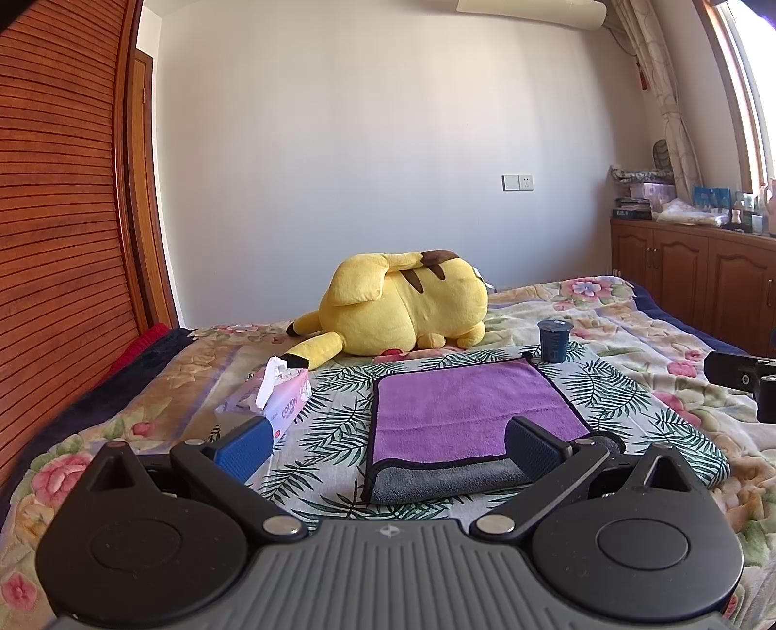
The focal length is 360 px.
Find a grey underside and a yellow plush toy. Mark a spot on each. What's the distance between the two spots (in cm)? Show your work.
Grey underside: pixel (436, 480), depth ≈ 34.7 cm
Yellow plush toy: pixel (402, 306), depth ≈ 77.8 cm
Gap in the image plane ≈ 21.3 cm
Depth gap = 77.8 − 34.7 = 43.1 cm
Straight-line distance = √(gap in the image plane² + depth gap²) = √(21.3² + 43.1²) = 48.1 cm
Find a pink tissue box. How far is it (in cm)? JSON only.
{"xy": [281, 402], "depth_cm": 47.6}
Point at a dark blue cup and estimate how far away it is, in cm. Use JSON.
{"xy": [553, 342], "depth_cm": 60.1}
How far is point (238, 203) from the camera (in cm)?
163.9
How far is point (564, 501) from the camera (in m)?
0.067
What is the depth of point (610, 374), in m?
0.534
